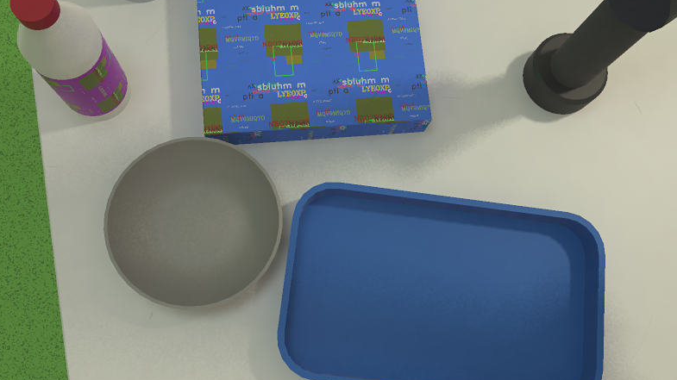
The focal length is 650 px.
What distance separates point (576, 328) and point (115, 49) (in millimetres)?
514

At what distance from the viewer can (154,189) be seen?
1.941 feet

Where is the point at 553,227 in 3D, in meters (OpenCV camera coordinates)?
(0.206, 0.036, 0.622)

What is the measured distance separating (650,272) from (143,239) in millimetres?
479

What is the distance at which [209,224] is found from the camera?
595 millimetres

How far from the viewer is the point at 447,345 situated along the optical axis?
23.17 inches

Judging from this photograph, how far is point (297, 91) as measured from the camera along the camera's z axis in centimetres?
59.6

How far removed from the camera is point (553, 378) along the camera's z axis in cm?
59.0

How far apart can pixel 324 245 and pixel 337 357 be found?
102mm

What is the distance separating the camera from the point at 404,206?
61.5 centimetres

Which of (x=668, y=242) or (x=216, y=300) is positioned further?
(x=668, y=242)

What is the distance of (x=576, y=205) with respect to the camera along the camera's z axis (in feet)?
2.08

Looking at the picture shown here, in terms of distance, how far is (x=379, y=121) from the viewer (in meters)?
0.60

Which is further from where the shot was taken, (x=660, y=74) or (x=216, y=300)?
(x=660, y=74)

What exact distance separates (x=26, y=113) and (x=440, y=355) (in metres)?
1.09

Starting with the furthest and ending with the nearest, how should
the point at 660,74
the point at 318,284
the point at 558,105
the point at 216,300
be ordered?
the point at 660,74, the point at 558,105, the point at 318,284, the point at 216,300

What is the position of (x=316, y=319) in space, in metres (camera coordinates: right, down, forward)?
(-0.020, 0.117, 0.584)
